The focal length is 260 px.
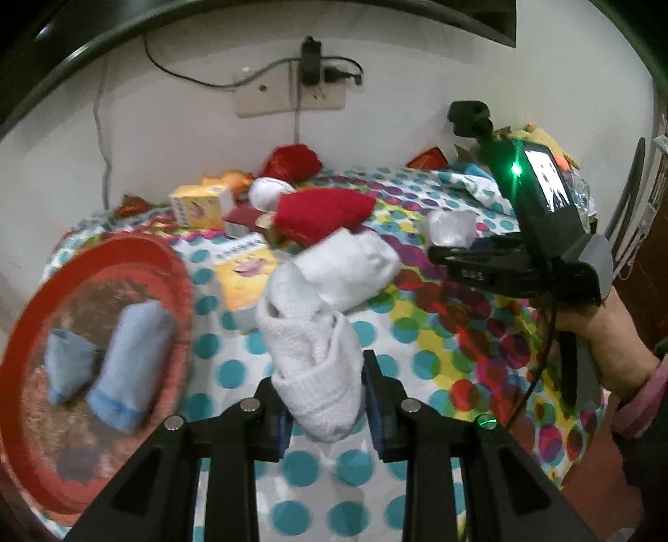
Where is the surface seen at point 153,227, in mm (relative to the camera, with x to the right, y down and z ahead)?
(-255, -87, 299)

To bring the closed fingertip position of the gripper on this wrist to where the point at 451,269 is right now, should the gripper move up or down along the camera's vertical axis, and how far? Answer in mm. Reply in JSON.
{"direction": "up", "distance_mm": 48}

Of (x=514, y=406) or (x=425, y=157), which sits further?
(x=425, y=157)

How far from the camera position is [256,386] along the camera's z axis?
163mm

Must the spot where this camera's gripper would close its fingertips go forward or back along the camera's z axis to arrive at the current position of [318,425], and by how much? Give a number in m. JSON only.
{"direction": "back", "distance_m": 0.058}

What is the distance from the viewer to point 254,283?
0.189 m

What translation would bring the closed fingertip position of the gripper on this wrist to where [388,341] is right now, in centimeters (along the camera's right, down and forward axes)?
(4.5, 0.6, 5.9)

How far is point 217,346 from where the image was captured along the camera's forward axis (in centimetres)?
18.3

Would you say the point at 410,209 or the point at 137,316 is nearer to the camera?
the point at 137,316

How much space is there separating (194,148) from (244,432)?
42.0cm

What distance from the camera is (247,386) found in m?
0.162

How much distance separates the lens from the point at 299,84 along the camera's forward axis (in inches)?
11.38

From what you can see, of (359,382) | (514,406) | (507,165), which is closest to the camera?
(359,382)

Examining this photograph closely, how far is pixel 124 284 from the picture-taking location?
0.228 m

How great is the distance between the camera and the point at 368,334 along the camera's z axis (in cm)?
19.3

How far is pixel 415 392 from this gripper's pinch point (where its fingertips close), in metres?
0.076

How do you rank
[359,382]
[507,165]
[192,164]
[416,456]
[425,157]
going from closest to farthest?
1. [416,456]
2. [359,382]
3. [507,165]
4. [192,164]
5. [425,157]

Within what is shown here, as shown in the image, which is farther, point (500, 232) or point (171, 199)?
point (500, 232)

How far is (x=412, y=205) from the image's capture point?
0.333 meters

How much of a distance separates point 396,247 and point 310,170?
0.649 ft

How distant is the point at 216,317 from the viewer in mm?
203

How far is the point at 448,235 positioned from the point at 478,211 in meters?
0.167

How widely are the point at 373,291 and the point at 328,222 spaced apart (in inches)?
2.95

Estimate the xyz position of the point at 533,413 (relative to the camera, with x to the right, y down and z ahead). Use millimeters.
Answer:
(159, 98, 134)

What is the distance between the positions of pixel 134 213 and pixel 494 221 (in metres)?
0.590

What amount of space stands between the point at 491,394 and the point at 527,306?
0.375ft

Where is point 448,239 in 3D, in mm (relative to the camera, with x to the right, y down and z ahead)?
(117, -48, 232)
